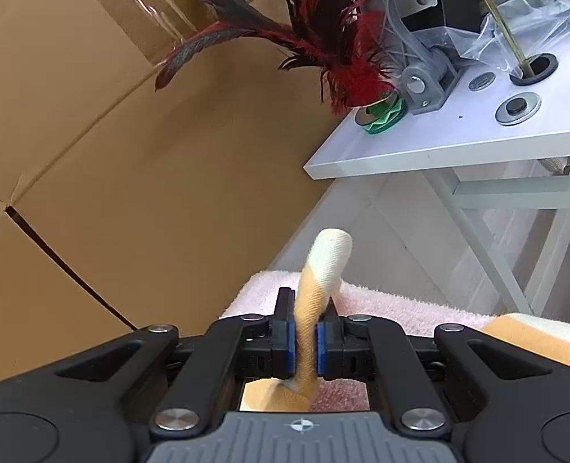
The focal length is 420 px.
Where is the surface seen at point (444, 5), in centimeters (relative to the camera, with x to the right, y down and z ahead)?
(10.0, -14.2, 22.1)

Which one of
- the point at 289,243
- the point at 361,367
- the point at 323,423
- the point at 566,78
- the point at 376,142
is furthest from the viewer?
the point at 289,243

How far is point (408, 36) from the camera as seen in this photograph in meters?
0.244

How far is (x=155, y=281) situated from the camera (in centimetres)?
27.6

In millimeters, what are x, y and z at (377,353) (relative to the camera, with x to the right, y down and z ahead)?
(19, 26, 83)

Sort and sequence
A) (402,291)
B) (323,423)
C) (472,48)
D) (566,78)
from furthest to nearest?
(402,291)
(472,48)
(566,78)
(323,423)

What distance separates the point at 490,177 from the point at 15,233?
1.188ft

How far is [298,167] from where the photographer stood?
340 mm

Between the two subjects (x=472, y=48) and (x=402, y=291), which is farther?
(x=402, y=291)

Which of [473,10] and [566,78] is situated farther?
[473,10]

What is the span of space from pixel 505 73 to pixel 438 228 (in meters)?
0.278

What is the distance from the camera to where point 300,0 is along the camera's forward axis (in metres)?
0.232

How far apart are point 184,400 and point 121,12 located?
0.275 meters

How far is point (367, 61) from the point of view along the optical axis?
0.259m

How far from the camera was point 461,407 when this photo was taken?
2.94 inches

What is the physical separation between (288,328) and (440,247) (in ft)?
1.387

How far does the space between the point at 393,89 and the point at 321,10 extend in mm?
79

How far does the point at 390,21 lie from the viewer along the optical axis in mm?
237

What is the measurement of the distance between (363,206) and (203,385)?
0.358 m

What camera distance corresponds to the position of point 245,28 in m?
0.243

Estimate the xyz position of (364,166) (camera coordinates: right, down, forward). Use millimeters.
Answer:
(56, -46, 287)

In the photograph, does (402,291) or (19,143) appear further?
(402,291)

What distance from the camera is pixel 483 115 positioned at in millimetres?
210
